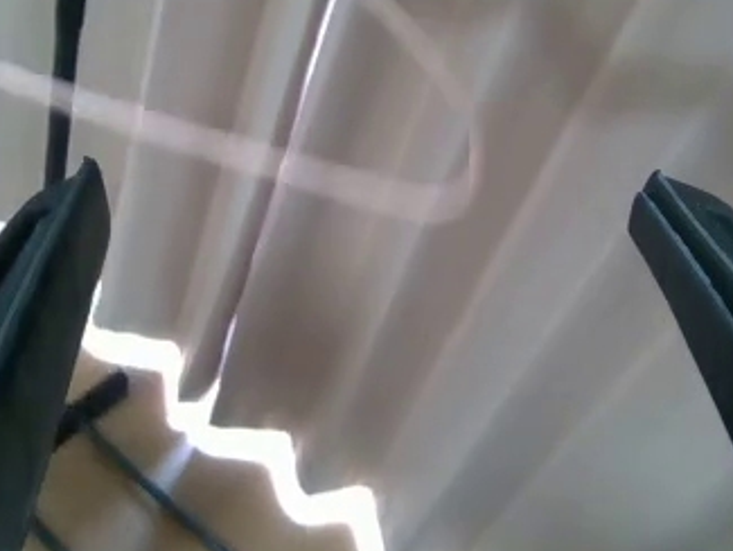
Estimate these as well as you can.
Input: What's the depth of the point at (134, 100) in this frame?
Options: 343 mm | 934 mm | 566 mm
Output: 934 mm
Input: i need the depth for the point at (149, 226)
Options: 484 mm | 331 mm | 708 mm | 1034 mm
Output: 1034 mm
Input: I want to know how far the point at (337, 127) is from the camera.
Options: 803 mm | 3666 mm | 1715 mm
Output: 803 mm
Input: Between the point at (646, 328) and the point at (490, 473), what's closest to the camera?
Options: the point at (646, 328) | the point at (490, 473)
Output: the point at (646, 328)
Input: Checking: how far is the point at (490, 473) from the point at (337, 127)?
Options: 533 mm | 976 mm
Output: 533 mm
